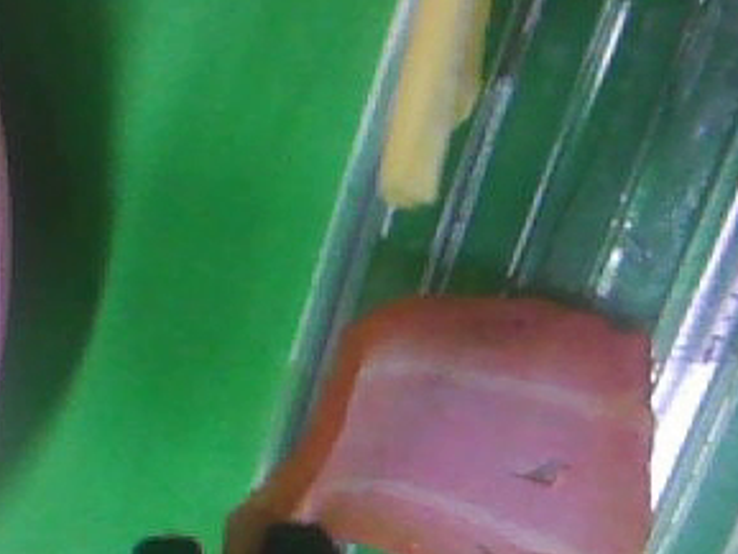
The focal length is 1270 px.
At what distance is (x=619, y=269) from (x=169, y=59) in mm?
70

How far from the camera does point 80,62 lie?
0.18 m

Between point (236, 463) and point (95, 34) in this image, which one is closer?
point (95, 34)

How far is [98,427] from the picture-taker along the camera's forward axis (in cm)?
19.6

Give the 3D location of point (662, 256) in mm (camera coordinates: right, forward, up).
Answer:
(40, 185, 3)

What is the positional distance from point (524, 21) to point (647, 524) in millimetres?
76

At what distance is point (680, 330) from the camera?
0.19 meters

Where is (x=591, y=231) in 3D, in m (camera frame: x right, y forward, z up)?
(0.031, 0.184, 0.006)

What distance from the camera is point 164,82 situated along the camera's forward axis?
17.9 cm

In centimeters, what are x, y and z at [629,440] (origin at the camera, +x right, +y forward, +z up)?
(3.7, 18.9, -2.3)

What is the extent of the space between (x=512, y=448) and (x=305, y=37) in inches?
2.58

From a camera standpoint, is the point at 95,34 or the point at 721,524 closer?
the point at 95,34

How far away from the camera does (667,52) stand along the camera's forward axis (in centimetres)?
17.6

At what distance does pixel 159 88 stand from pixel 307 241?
0.03 m

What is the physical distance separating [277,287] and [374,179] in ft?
0.07

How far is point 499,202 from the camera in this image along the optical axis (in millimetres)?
183

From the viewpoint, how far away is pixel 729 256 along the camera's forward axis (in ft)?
0.60

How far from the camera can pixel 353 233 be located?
18.4cm

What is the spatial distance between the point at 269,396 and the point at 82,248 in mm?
36

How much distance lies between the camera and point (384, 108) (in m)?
0.18
